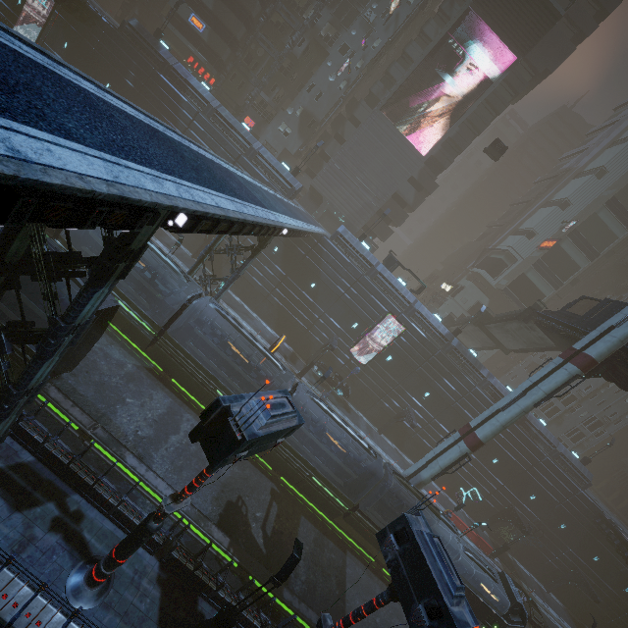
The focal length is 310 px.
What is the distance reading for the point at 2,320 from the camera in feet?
41.0

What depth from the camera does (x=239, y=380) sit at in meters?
22.1

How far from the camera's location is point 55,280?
8516 millimetres

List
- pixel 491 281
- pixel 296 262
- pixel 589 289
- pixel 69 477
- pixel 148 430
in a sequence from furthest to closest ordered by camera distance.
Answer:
pixel 589 289
pixel 491 281
pixel 296 262
pixel 148 430
pixel 69 477

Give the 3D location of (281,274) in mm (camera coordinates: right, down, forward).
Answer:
(-3684, -4453, 35188)

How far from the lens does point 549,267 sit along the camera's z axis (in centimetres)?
4722

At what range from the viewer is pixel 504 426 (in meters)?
22.1

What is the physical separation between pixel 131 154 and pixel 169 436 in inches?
646

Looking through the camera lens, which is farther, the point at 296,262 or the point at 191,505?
the point at 296,262

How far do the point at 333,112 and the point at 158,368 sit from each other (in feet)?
130

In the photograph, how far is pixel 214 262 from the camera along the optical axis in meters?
36.1

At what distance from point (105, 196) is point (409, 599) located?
1128 centimetres

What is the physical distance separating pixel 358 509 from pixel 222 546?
30.1 feet

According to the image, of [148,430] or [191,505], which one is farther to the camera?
[148,430]

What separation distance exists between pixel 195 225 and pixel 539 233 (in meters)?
55.8

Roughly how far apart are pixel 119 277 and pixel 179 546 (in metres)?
11.4

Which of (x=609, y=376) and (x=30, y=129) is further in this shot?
(x=609, y=376)

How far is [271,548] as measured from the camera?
57.5 ft

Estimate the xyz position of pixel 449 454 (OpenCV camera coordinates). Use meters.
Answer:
(10.20, 10.57, 23.58)

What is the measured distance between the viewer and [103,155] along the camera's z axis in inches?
192

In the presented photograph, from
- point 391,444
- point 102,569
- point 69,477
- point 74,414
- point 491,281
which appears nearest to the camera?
point 102,569

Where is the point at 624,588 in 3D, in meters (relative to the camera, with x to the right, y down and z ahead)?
(38.67, 34.15, 39.09)

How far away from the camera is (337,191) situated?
141 feet
